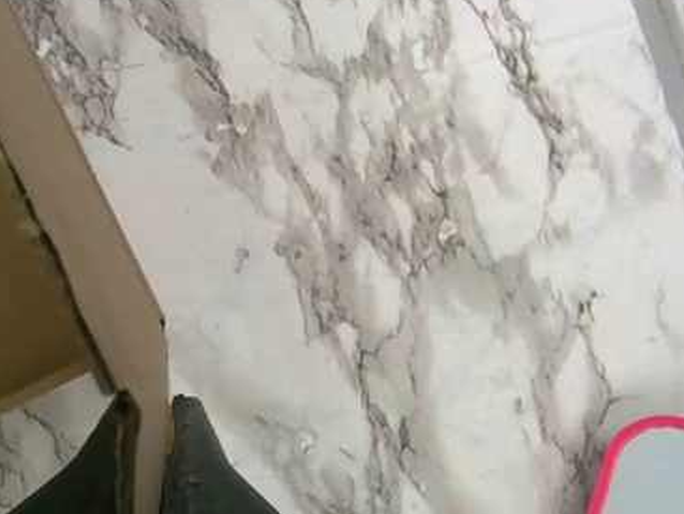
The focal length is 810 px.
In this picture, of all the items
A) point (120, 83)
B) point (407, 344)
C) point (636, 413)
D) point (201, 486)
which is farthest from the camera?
point (636, 413)

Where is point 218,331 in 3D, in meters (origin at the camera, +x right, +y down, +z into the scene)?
(-0.055, 0.033, 0.357)

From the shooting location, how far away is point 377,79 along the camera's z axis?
15.97 inches

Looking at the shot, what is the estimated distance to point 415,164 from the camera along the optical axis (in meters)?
0.406

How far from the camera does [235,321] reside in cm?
36.1

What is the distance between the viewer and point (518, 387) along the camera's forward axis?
0.407 m

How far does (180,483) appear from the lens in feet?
0.311

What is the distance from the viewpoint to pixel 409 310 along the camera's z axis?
39.3cm

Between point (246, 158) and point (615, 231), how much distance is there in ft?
0.637

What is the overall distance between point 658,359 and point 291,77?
0.232 m

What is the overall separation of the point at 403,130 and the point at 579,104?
0.100 m

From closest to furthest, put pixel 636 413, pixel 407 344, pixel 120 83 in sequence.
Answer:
pixel 120 83
pixel 407 344
pixel 636 413

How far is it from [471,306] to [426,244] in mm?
37

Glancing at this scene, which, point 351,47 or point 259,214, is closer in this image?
point 259,214

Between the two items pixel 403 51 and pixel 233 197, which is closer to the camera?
pixel 233 197

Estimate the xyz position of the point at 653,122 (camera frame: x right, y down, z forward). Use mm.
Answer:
(157, -68, 460)

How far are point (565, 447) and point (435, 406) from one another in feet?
0.231

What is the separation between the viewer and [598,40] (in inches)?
17.96

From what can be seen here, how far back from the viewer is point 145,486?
0.308 feet

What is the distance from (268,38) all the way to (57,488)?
1.063 ft

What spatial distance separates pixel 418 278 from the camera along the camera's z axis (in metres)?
0.397

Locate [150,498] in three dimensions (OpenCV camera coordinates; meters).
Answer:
(-0.022, 0.028, 0.091)

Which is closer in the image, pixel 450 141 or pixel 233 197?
pixel 233 197
